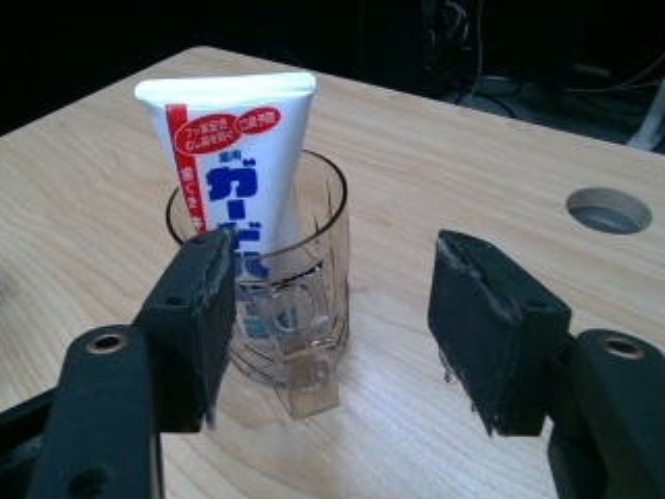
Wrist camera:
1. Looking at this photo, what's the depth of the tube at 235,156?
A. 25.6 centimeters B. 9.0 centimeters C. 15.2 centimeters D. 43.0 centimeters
C.
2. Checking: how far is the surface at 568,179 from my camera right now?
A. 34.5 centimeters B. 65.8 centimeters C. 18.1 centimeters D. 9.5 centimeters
A.
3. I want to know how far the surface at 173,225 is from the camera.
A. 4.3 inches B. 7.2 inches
B.
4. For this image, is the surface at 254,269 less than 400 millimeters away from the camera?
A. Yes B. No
A.
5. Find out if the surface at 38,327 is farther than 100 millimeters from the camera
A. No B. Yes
B.
